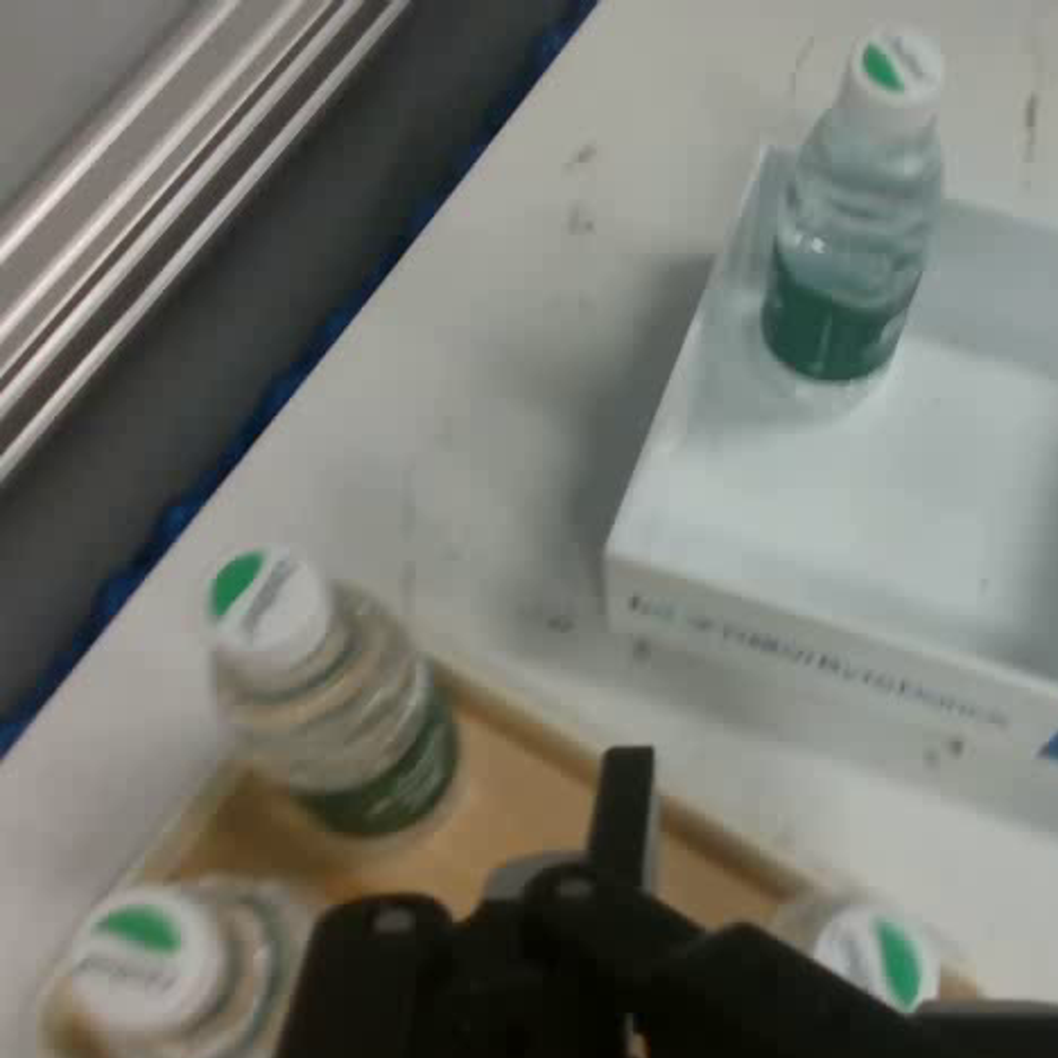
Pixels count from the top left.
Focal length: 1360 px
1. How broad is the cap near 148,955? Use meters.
0.036
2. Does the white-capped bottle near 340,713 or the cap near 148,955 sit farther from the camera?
white-capped bottle
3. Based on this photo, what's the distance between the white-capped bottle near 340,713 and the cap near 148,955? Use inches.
3.5
